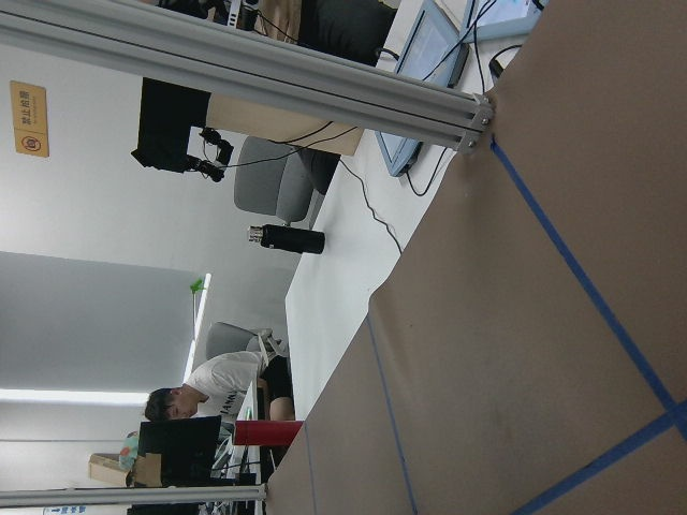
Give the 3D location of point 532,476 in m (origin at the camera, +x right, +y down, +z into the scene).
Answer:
(0.178, 0.209, 0.469)

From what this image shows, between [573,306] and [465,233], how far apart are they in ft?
0.65

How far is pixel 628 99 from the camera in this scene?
1.371ft

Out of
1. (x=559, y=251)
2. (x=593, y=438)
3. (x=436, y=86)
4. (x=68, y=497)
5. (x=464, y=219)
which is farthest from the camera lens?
(x=68, y=497)

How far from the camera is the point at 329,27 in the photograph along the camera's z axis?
141.9 cm

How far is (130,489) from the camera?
126.3 centimetres

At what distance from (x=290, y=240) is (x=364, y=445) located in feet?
2.49

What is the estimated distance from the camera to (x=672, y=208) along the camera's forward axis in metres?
0.37

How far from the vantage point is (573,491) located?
0.42 meters

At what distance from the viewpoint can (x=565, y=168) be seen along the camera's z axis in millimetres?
477

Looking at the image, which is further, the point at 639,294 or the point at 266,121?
the point at 266,121

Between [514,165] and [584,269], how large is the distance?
0.515 ft

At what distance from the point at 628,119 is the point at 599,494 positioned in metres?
0.31

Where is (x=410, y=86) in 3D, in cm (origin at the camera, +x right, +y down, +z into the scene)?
(7.2, -18.7, 54.7)

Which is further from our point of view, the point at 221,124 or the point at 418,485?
the point at 221,124

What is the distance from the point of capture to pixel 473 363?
57.5 cm

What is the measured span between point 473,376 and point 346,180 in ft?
2.96

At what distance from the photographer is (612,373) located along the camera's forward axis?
40.1cm

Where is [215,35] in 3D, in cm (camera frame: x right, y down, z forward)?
(-12.4, -21.1, 47.6)

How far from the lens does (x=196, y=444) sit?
6.948 feet

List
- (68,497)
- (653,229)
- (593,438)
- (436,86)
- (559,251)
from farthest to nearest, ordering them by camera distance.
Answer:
1. (68,497)
2. (436,86)
3. (559,251)
4. (593,438)
5. (653,229)

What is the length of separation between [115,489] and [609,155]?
1340 mm

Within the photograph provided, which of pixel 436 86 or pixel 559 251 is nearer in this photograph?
pixel 559 251
